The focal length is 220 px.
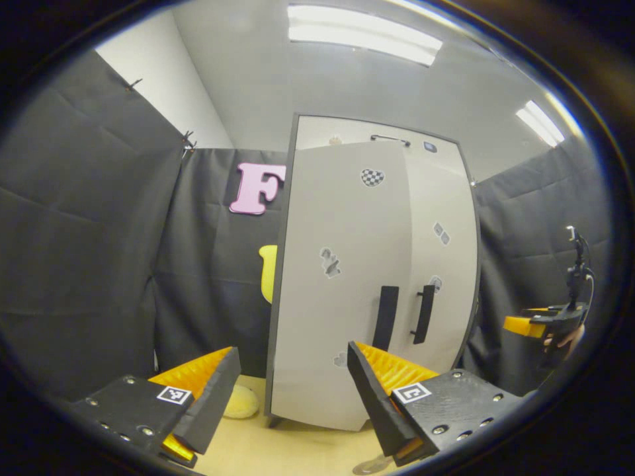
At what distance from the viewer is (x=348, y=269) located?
0.415m

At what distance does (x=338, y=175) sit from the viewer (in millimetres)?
457

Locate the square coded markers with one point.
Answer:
(411, 393)

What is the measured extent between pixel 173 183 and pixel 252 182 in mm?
464

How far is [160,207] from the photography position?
0.851 metres

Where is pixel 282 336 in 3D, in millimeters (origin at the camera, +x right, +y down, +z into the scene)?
(-73, 251, 425)

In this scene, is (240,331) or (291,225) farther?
(240,331)

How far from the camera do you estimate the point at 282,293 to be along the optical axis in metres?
0.448

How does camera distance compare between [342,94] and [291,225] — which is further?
[342,94]

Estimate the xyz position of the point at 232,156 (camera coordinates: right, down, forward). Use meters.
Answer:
(-0.495, -0.563, 1.108)

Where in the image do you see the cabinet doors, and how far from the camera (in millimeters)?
(345, 297), 408 millimeters

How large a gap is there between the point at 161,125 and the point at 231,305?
46.72 inches

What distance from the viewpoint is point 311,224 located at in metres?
0.458

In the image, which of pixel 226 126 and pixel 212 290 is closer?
pixel 212 290

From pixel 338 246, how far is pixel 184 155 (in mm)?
1194

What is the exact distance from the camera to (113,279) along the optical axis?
537 mm

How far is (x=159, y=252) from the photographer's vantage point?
0.842 meters

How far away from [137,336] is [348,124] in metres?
1.281

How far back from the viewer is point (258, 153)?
1150 mm
